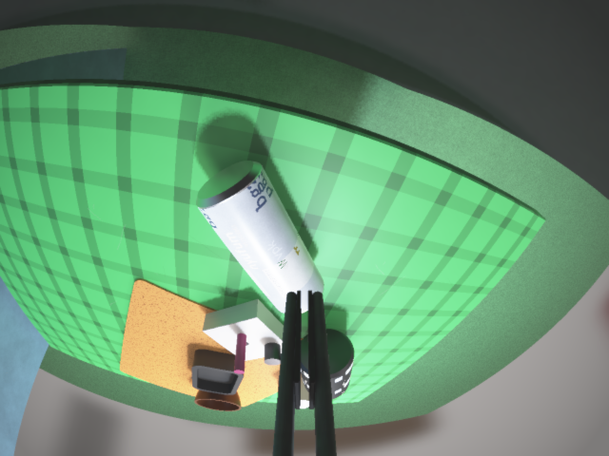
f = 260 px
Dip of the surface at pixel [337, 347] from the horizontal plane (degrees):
90 degrees
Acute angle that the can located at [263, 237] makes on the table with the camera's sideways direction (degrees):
68 degrees
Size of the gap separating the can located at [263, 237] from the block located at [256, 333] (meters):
0.037 m
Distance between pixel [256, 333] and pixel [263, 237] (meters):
0.167 m
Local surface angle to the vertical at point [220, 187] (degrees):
0 degrees
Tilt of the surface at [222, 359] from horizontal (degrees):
90 degrees
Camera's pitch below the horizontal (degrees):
53 degrees
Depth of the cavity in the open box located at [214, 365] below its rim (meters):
0.021 m
